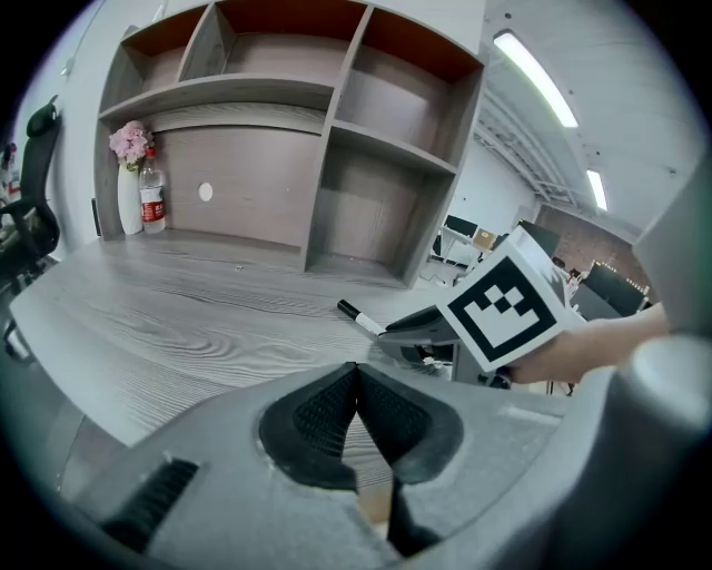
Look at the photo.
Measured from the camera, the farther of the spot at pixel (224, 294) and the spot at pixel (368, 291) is the spot at pixel (368, 291).
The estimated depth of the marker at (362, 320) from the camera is 9.6 inches.
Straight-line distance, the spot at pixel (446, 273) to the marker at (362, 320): 123.7 inches.
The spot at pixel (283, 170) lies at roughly 12.9 inches from the camera.
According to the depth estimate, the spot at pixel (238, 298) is 8.7 inches from the camera.
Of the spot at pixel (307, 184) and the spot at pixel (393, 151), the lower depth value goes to the spot at pixel (393, 151).
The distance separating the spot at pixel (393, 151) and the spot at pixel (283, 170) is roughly 9.7 inches.
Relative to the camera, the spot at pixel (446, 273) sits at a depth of 113.9 inches.
